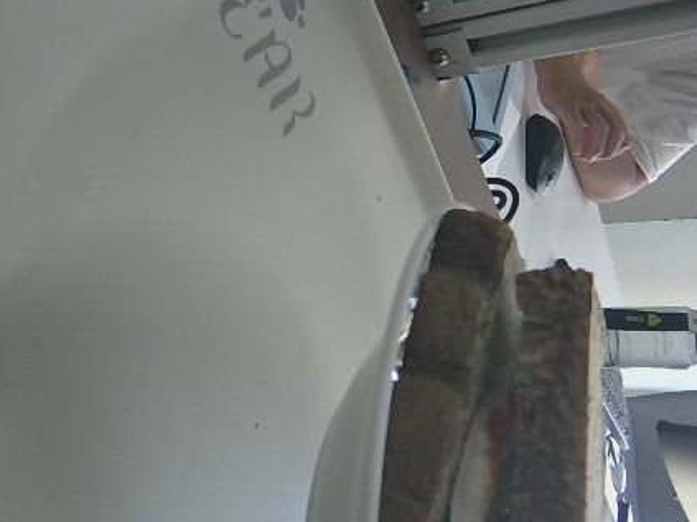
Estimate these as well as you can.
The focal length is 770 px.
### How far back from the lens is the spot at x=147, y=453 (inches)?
8.1 inches

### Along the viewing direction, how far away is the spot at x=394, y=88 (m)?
0.346 meters

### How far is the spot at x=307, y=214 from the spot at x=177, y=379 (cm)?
9.4 centimeters

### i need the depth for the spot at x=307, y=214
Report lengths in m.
0.288 meters

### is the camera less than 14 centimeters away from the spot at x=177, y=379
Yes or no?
No

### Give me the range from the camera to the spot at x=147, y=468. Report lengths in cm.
20.4 centimeters

